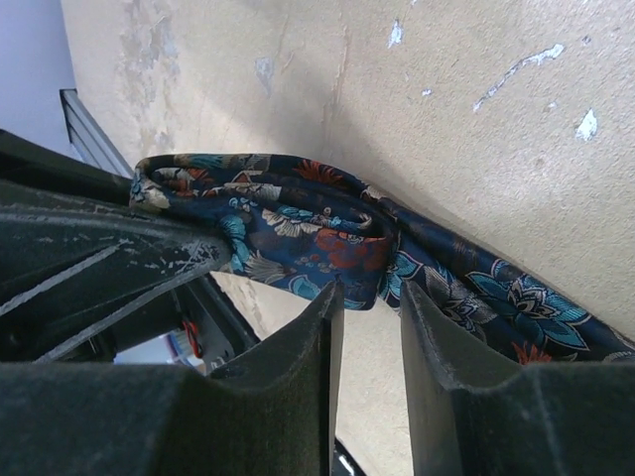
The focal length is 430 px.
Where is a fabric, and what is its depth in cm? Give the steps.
Position in the image: (317, 230)
Endpoints: (135, 170), (621, 334)
Span in pixels = √((621 - 135)² + (334 - 170)²) = 513 px
Real span ≈ 16.2 cm
Distance = focal length · real span / span in pixels = 430 · 16.2 / 513 = 13.6 cm
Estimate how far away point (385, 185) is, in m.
0.170
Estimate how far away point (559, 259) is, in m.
0.128
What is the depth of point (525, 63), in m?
0.117
